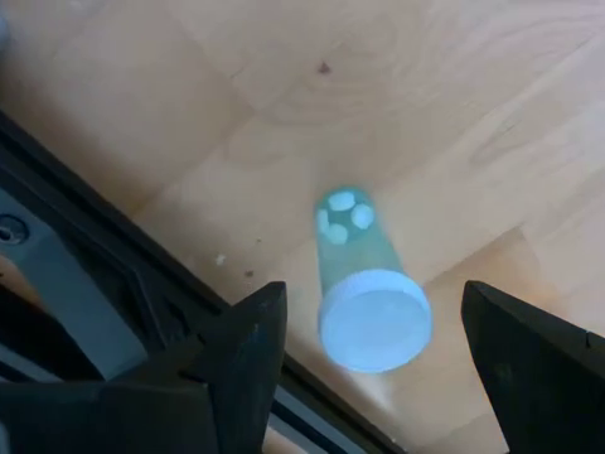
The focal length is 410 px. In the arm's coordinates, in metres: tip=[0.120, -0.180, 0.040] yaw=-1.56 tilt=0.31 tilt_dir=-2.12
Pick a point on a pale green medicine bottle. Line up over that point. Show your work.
Pale green medicine bottle: at (358, 284)
Going straight down, the gripper lands at: (368, 302)
Offset right in the picture ≈ -0.006 m
Offset up in the picture ≈ 0.014 m
Picture right, in the arm's axes = (cos(yaw), sin(yaw)) = (cos(-1.56), sin(-1.56)) = (0.011, -1.000)
Picture up, in the arm's axes = (-sin(yaw), cos(yaw)) = (1.000, 0.011)
Move = offset right × picture right + offset up × picture up = -0.006 × (0.011, -1.000) + 0.014 × (1.000, 0.011) = (0.014, 0.006) m
Target = tip + move = (0.120, -0.180) + (0.014, 0.006) = (0.134, -0.174) m
Length of the move = √(0.014² + 0.006²) = 0.015 m
Lined up already (within 0.02 m)? 0.015 < 0.02, so yes
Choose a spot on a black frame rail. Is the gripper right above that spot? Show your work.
Black frame rail: at (63, 290)
Going straight down, the gripper lands at: (368, 302)
Offset right in the picture ≈ -0.080 m
Offset up in the picture ≈ 0.003 m
Picture right, in the arm's axes = (cos(yaw), sin(yaw)) = (cos(-1.56), sin(-1.56)) = (0.011, -1.000)
Picture up, in the arm's axes = (-sin(yaw), cos(yaw)) = (1.000, 0.011)
Move = offset right × picture right + offset up × picture up = -0.080 × (0.011, -1.000) + 0.003 × (1.000, 0.011) = (0.002, 0.080) m
Target = tip + move = (0.120, -0.180) + (0.002, 0.080) = (0.122, -0.100) m
Length of the move = √(0.002² + 0.080²) = 0.080 m
Lined up (within 0.02 m)? 0.080 ≥ 0.02, so no
